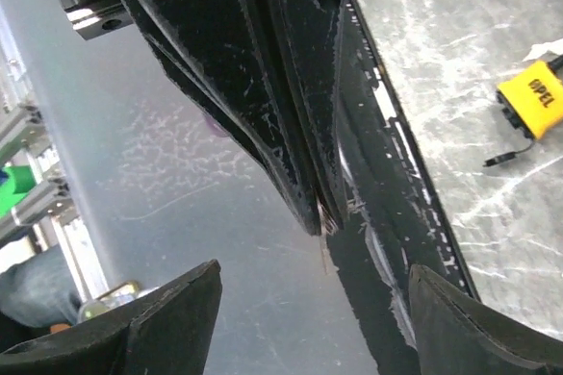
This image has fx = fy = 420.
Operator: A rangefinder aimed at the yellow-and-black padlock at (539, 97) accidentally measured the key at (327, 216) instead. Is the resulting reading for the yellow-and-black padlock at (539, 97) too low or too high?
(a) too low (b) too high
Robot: (a)
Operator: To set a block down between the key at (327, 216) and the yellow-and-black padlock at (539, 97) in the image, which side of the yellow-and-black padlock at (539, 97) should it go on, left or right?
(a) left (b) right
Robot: (a)
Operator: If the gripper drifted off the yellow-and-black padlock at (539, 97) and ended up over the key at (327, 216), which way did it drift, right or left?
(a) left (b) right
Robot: (a)
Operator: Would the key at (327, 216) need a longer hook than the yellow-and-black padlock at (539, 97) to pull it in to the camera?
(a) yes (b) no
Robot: (b)
